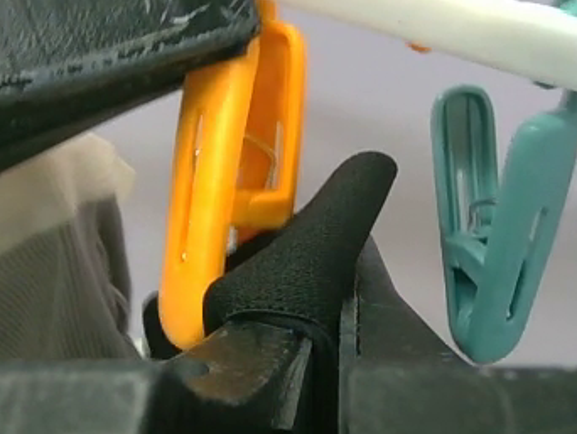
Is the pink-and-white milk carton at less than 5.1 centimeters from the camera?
This image doesn't seem to have a pink-and-white milk carton in it.

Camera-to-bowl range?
I can't see the bowl here.

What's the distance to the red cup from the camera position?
No red cup in view, so I can't say.

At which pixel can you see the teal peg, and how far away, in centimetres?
(501, 220), 12.6 centimeters

